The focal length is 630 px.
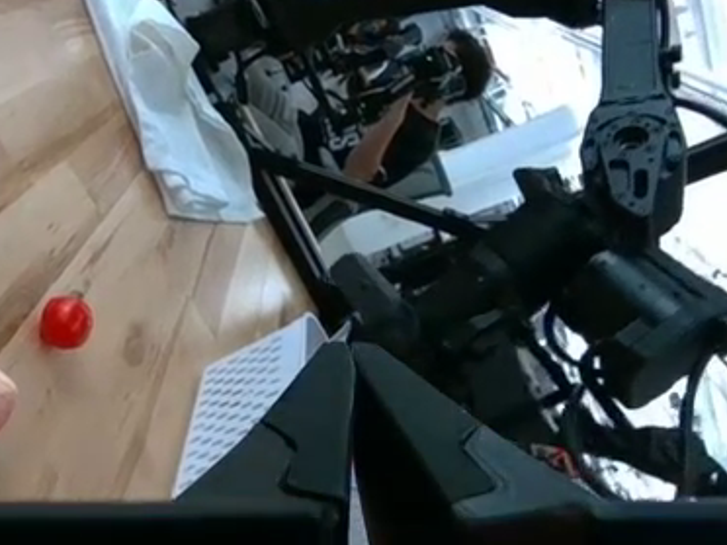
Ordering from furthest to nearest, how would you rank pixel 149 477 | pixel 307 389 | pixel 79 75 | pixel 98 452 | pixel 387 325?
pixel 79 75, pixel 387 325, pixel 149 477, pixel 98 452, pixel 307 389

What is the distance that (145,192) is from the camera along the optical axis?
18.21 inches

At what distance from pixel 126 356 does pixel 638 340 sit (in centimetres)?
28.7

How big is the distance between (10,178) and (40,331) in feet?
0.276

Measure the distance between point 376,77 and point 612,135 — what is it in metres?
0.362

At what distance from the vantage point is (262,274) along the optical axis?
67.3 centimetres

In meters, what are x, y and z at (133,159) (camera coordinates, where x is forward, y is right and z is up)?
(0.463, -0.174, 0.086)

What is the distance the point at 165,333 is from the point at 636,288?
293mm

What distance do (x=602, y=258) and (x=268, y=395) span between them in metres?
0.220

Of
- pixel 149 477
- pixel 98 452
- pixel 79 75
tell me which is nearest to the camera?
pixel 98 452

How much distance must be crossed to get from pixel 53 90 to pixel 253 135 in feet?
1.162

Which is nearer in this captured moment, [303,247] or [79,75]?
[79,75]

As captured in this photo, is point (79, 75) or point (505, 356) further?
point (79, 75)

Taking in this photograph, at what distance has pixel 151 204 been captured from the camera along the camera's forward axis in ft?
1.520

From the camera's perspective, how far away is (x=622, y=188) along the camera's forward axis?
40.2 cm

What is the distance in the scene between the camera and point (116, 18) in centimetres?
49.5

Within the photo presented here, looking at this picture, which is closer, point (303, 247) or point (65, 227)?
point (65, 227)

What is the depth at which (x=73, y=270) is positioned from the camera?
0.336 metres

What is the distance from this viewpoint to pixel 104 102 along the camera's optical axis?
17.78 inches

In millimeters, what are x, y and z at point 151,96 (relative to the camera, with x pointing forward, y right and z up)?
(510, -177, 147)

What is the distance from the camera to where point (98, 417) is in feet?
1.021

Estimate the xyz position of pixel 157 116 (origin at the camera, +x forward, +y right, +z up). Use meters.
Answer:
(0.510, -0.172, 0.130)

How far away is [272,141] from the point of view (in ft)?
2.461
